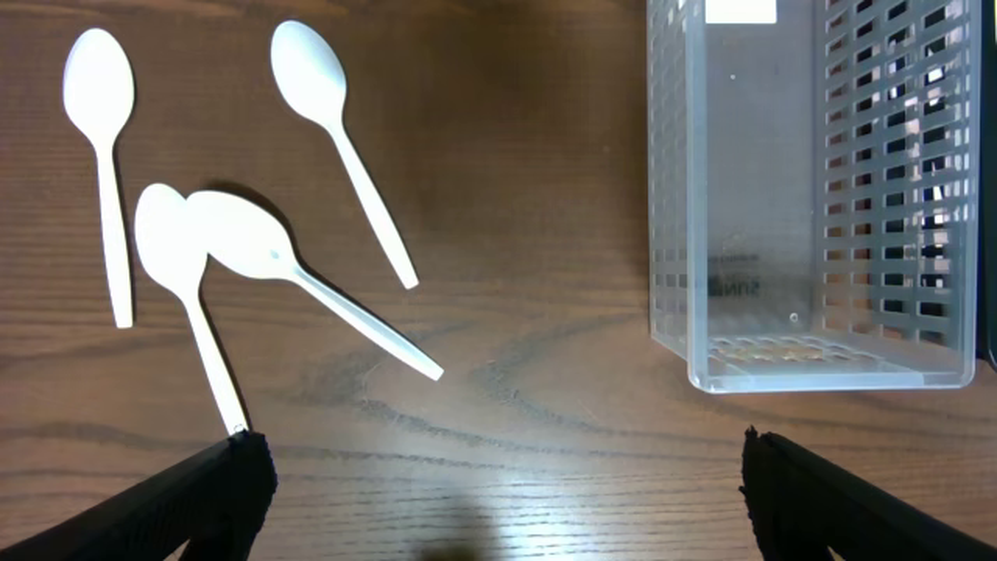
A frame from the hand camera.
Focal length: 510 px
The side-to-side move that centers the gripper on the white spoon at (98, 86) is 22.6 cm to the left.
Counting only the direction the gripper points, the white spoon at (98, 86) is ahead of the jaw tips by 22.9 cm.
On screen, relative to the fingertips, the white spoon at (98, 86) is higher.
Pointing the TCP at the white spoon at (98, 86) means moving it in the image up.
